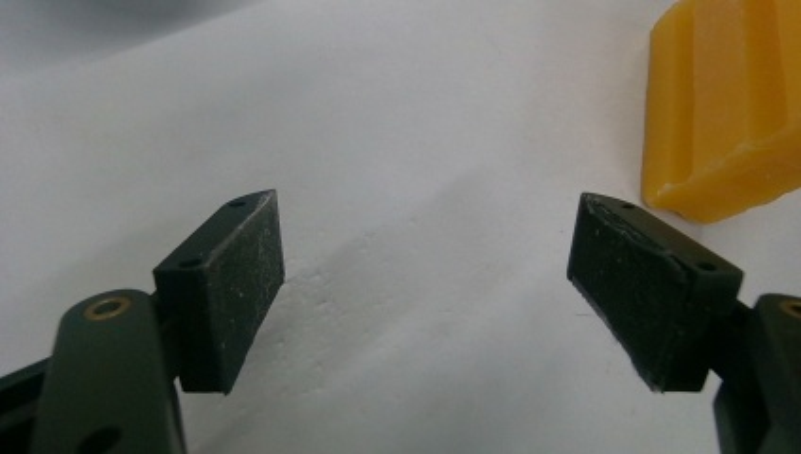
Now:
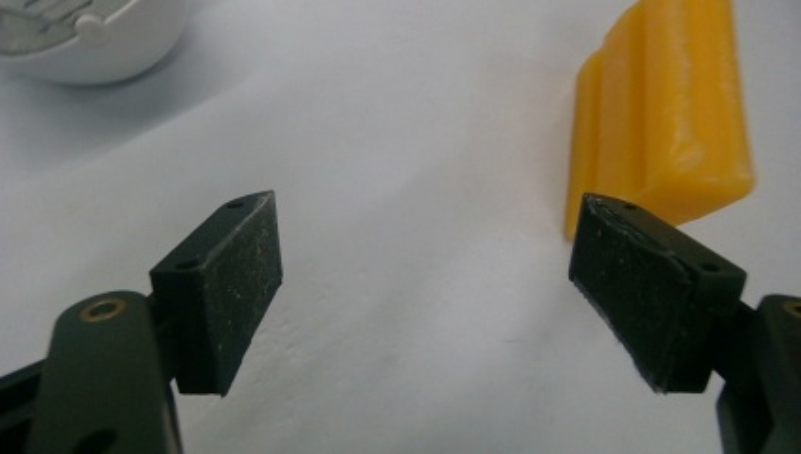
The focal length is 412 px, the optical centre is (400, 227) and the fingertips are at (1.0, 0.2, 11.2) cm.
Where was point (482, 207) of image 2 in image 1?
[549, 161]
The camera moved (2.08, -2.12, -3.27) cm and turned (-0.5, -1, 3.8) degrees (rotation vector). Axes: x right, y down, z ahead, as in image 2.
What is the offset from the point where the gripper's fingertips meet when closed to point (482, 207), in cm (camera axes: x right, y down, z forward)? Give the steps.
Match in image 1: (549, 161)
Lens distortion: small
Without the rotation = (549, 161) rotated by (0.5, 1, -3.8) degrees = (553, 147)
Shift in x = 553 - 482 = 71 px
Pixels from centre = 553 - 400 = 153 px
Depth = (focal length * move right - pixels from centre * move ahead) / shift = (412 * 2.08 - 153 * (-3.27)) / 71 = (856.96 - (-500.31)) / 71 = 1357.27 / 71 = 19.1 cm
Right of the camera = (x - centre x) * depth / focal length = (482 - 400) * 19.1 / 412 = 3.8 cm
Down from the camera = (y - centre y) * depth / focal length = (207 - 227) * 19.1 / 412 = -0.9 cm
Offset = (right, down, depth) - fingertips = (3.8, -0.9, 19.1) - (1.0, 0.2, 11.2) = (2.8, -1.1, 7.9) cm
Between the fingers? no
